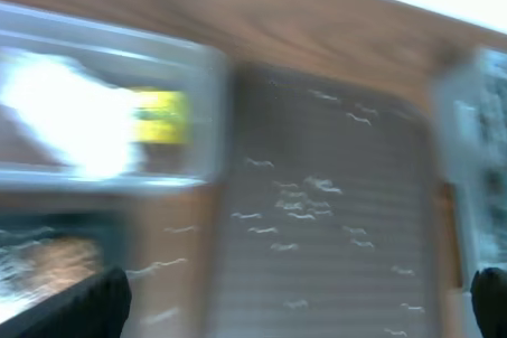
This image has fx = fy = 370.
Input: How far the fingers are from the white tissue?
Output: 0.320 m
